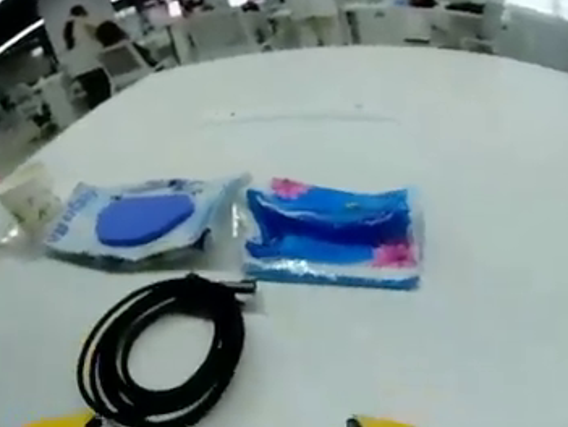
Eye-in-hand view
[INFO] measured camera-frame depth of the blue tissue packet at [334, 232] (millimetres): 257
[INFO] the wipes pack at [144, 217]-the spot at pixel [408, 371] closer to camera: spot at pixel [408, 371]
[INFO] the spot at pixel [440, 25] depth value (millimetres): 2799
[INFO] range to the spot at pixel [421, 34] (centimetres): 278.0
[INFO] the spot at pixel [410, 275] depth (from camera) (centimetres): 22.8
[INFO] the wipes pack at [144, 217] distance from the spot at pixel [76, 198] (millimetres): 116
